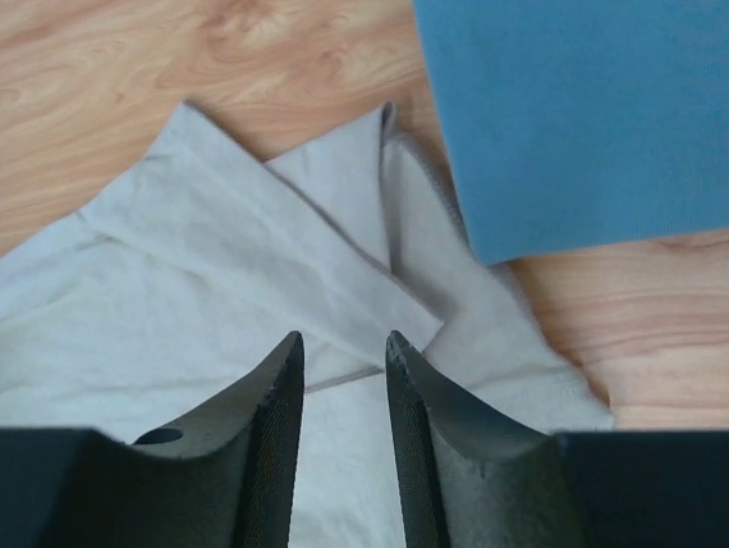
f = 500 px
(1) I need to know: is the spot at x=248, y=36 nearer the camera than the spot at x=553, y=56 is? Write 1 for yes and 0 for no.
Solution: 0
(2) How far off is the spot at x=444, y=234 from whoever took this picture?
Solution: 8.7 in
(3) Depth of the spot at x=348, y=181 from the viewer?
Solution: 8.9 in
